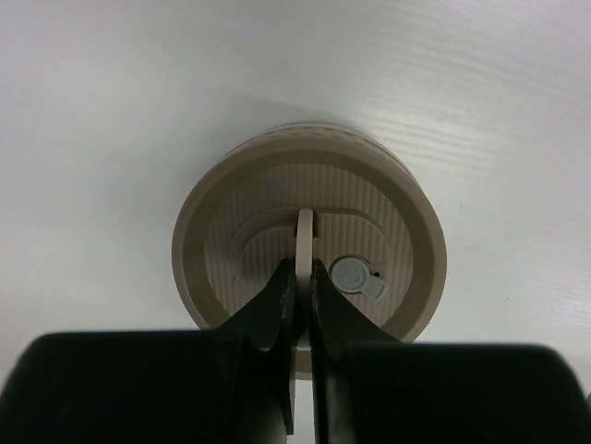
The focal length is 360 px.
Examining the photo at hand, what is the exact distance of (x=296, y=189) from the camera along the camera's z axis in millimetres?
132

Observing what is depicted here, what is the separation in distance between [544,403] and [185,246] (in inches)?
5.07

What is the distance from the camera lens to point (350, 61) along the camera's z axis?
0.553 feet

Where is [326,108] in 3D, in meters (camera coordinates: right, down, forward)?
(0.013, -0.056, 0.177)

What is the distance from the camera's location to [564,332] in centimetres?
21.7

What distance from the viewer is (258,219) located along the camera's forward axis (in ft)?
0.449

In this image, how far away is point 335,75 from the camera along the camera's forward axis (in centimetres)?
17.1

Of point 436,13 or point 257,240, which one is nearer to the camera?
point 257,240

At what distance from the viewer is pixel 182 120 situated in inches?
7.17

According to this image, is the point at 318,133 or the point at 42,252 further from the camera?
the point at 42,252

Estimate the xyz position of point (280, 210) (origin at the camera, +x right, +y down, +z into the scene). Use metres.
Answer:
(-0.007, -0.005, 0.135)

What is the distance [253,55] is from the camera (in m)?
0.169

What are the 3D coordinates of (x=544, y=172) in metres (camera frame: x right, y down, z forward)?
(0.125, -0.026, 0.183)

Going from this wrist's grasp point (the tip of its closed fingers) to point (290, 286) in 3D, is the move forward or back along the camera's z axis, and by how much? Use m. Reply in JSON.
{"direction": "back", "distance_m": 0.039}

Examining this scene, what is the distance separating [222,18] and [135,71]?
50 millimetres

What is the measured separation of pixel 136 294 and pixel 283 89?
5.97 inches

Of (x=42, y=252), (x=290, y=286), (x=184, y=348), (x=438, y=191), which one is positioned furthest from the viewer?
(x=42, y=252)

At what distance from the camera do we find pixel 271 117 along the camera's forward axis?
17.9cm

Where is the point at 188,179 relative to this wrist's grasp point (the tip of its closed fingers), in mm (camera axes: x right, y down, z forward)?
(-61, -42, 44)

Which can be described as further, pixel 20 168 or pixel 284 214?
pixel 20 168

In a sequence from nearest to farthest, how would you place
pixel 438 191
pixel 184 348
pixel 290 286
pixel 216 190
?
pixel 184 348, pixel 290 286, pixel 216 190, pixel 438 191

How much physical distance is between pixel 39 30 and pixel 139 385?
20.6 centimetres

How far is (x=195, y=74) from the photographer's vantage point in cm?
17.4

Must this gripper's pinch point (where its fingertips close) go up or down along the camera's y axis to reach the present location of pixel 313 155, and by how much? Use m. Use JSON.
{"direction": "up", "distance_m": 0.042}

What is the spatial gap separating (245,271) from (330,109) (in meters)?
0.089

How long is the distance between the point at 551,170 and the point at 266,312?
0.172m

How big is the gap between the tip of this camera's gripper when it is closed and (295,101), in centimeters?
8.3
